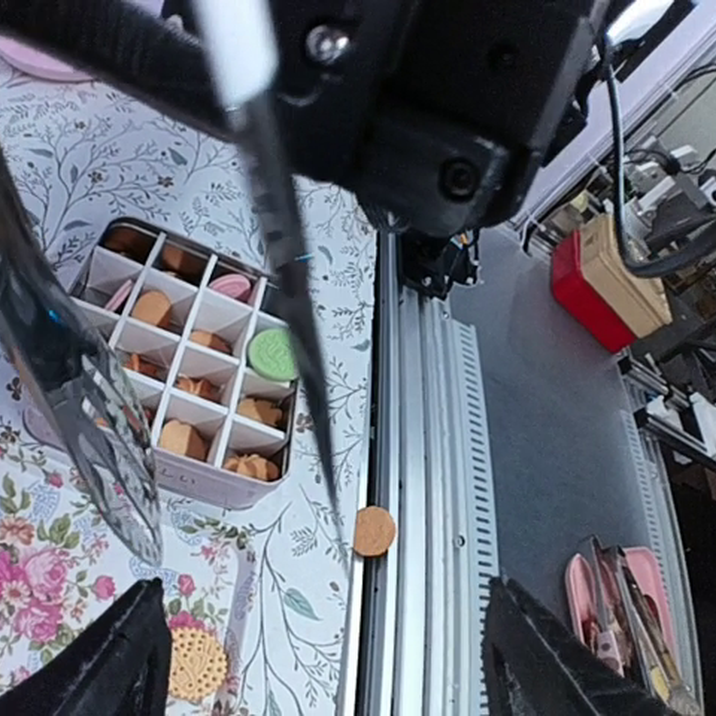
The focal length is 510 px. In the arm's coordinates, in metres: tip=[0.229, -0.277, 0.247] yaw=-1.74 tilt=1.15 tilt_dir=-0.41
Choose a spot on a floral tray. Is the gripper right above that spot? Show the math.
Floral tray: at (12, 545)
Where the gripper would land: (138, 643)
Offset right in the image ≈ -0.088 m
Offset up in the image ≈ 0.044 m
Image right, in the arm's axes = (cos(yaw), sin(yaw)) = (cos(-1.74), sin(-1.74)) = (-0.168, -0.986)
Image up, in the arm's axes = (-sin(yaw), cos(yaw)) = (0.986, -0.168)
Move = offset right * image right + offset up * image up = -0.088 * (-0.168, -0.986) + 0.044 * (0.986, -0.168) = (0.058, 0.079) m
Target = tip + move = (0.229, -0.277) + (0.058, 0.079) = (0.287, -0.198) m
Distance to move = sqrt(0.058^2 + 0.079^2) = 0.098 m
Lined up (within 0.02 m)? 0.098 >= 0.02, so no
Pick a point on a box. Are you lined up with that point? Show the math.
Box: at (136, 260)
Where the gripper would land: (138, 643)
Offset right in the image ≈ -0.060 m
Offset up in the image ≈ 0.283 m
Image right, in the arm's axes = (cos(yaw), sin(yaw)) = (cos(-1.74), sin(-1.74)) = (-0.168, -0.986)
Image up, in the arm's axes = (-sin(yaw), cos(yaw)) = (0.986, -0.168)
Move = offset right * image right + offset up * image up = -0.060 * (-0.168, -0.986) + 0.283 * (0.986, -0.168) = (0.289, 0.012) m
Target = tip + move = (0.229, -0.277) + (0.289, 0.012) = (0.518, -0.265) m
Distance to move = sqrt(0.289^2 + 0.012^2) = 0.289 m
Lined up (within 0.02 m)? 0.289 >= 0.02, so no
